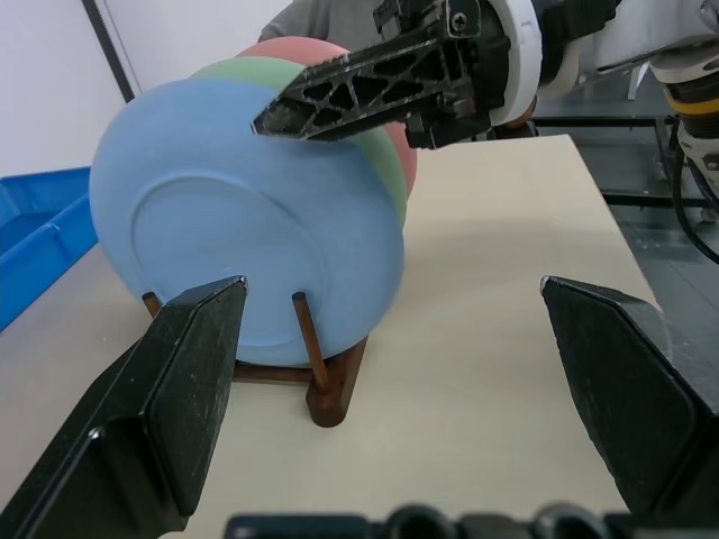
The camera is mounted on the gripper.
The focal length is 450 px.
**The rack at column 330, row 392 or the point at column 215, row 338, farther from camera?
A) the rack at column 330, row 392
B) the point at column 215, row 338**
A

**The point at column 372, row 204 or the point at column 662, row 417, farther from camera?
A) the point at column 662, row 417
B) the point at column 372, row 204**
B

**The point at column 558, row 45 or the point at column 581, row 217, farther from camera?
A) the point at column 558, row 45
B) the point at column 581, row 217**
B

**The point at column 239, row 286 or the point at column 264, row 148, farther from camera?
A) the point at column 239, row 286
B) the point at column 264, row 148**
B

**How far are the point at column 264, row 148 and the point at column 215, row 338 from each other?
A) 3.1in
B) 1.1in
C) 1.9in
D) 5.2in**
D

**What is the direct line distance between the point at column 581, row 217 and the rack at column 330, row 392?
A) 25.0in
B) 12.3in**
B

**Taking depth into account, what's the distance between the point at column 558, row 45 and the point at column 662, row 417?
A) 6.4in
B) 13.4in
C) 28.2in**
A

